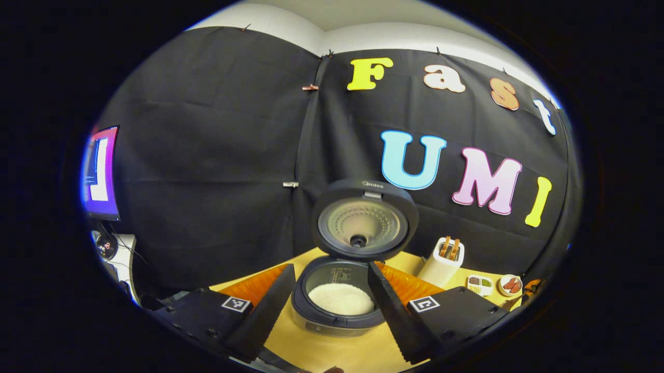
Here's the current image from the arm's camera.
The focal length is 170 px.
Out of pixel [209, 197] and pixel [371, 97], closest to the camera is pixel [209, 197].
Pixel [374, 267] sits 13 centimeters from the camera.
The z-distance from the camera to pixel [278, 217] is 95 centimeters.
